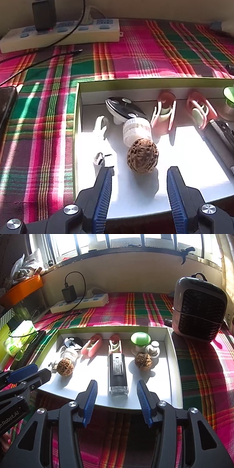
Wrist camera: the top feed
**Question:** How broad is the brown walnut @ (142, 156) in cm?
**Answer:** 2.7

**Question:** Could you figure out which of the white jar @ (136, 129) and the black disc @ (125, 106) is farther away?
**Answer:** black disc

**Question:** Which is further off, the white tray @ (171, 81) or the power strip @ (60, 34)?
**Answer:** power strip

